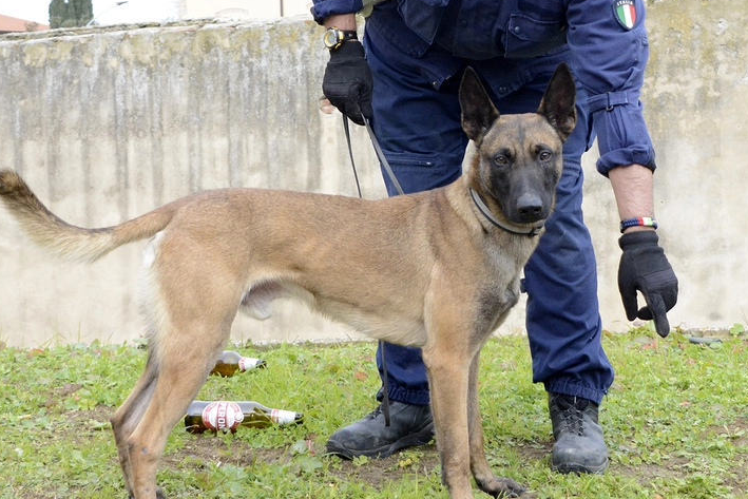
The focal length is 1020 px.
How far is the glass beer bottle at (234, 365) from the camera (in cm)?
504.7
